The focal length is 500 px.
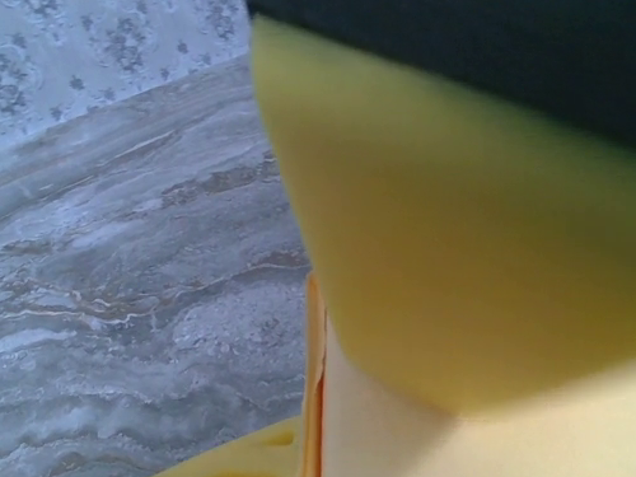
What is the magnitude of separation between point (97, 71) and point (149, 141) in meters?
0.154

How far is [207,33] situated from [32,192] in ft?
0.962

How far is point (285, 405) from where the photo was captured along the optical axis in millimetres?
174

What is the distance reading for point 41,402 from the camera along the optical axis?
0.187m

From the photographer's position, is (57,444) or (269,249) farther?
(269,249)

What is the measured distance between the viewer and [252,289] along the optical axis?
0.741 ft

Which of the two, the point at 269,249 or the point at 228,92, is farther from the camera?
the point at 228,92

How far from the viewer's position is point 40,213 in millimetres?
307

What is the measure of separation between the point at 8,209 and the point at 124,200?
0.251 ft

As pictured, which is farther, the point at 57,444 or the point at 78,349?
the point at 78,349

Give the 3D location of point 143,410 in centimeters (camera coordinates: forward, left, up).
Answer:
(17.9, 6.3, -6.2)

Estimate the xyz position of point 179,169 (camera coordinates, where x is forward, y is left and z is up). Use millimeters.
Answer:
(331, 90, 45)

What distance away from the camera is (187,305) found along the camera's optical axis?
0.728 feet

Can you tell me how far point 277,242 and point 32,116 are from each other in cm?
32.4

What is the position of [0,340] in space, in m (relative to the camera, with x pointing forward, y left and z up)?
(0.218, 0.139, -0.045)

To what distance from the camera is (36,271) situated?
25.7 centimetres

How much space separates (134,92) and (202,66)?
8.3 centimetres

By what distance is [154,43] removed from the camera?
50.5 centimetres

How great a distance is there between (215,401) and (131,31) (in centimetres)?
42.4

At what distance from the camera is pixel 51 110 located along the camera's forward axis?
45.8 cm

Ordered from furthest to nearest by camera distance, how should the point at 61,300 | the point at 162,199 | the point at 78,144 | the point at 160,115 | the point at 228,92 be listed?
the point at 228,92
the point at 160,115
the point at 78,144
the point at 162,199
the point at 61,300

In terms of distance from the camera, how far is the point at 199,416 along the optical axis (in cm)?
17.4

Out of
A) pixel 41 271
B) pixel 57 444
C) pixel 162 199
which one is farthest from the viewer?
pixel 162 199
